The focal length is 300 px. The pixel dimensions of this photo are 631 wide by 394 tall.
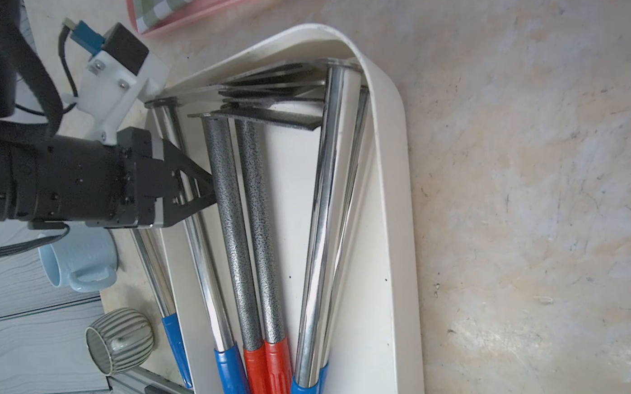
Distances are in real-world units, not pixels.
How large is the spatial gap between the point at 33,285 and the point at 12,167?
0.59 m

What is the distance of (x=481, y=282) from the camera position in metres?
0.22

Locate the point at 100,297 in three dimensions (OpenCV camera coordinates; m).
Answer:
(-0.442, 0.196, 0.633)

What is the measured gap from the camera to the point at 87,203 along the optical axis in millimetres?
216

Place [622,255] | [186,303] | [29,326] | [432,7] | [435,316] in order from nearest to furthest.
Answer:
[622,255] < [432,7] < [435,316] < [186,303] < [29,326]

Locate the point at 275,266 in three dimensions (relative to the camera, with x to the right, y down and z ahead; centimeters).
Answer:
(-4.1, 7.0, 31.5)

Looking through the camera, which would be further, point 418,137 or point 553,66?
point 418,137

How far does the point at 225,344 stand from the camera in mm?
317

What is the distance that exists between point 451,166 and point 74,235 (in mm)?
583

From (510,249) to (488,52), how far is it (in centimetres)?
12.5

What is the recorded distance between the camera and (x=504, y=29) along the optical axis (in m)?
0.20

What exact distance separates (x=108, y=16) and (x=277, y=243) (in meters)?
0.40

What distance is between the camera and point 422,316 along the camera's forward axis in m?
0.25

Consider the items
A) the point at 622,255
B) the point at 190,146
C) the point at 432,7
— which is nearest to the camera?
the point at 622,255

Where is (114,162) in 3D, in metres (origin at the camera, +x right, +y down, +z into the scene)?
(-0.141, -0.021, 0.227)

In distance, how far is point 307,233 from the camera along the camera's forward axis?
0.997 feet

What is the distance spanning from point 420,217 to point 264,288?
170 mm

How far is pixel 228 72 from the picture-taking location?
0.25 metres

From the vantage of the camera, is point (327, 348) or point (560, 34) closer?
point (560, 34)

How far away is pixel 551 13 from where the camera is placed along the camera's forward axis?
183 millimetres

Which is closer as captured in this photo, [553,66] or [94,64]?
[553,66]

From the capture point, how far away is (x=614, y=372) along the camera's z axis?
0.17 m

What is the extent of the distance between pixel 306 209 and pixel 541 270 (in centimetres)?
19.8
